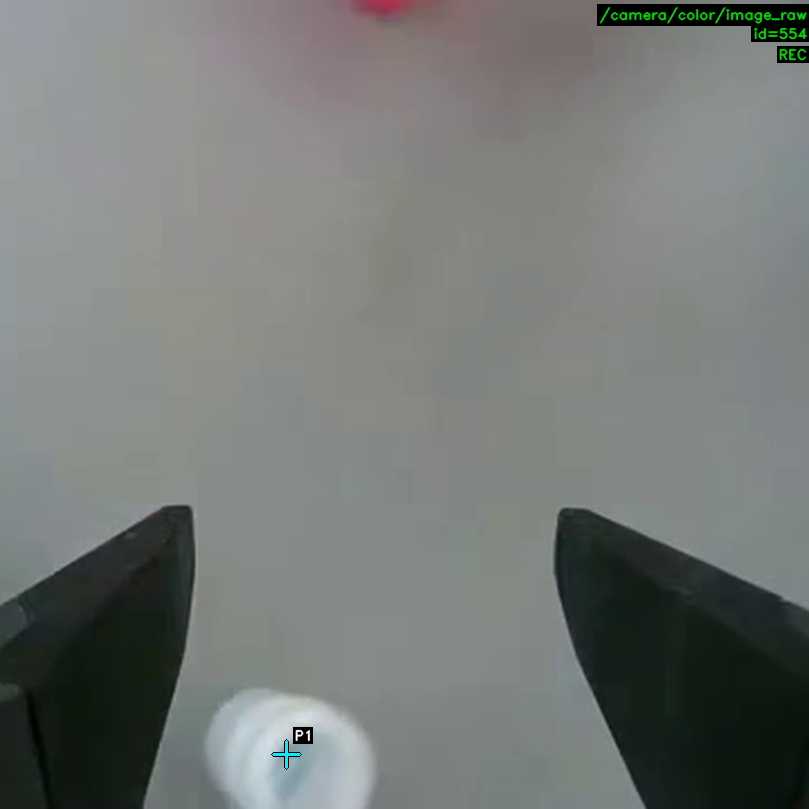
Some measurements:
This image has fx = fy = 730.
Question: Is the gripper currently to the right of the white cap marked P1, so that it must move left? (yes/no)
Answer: Yes.

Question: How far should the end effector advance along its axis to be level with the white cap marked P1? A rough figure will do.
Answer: 7 centimetres.

